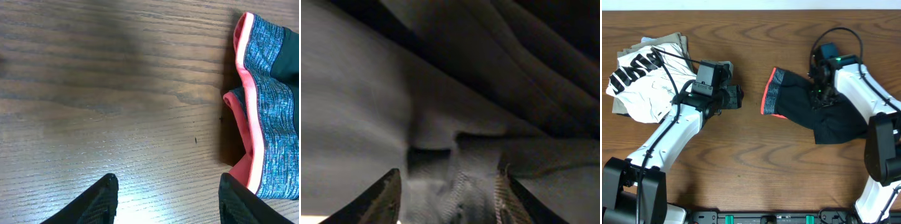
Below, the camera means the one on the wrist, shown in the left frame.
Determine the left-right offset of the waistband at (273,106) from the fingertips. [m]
0.095 m to the right
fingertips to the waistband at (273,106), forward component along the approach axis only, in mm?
89 mm
